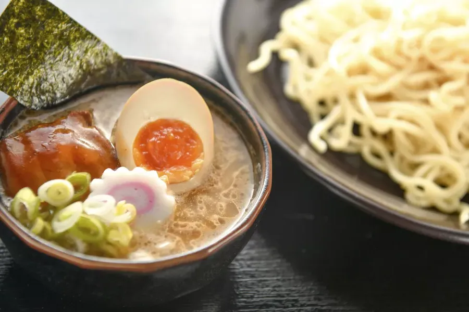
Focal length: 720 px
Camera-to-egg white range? 0.327 meters.
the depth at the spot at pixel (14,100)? 0.309 meters.
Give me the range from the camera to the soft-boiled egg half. 0.326 meters.
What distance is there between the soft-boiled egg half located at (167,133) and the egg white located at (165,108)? 0.012 meters.
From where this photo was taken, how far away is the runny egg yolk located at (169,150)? 0.323 meters.
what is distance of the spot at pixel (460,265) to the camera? 0.357 meters.
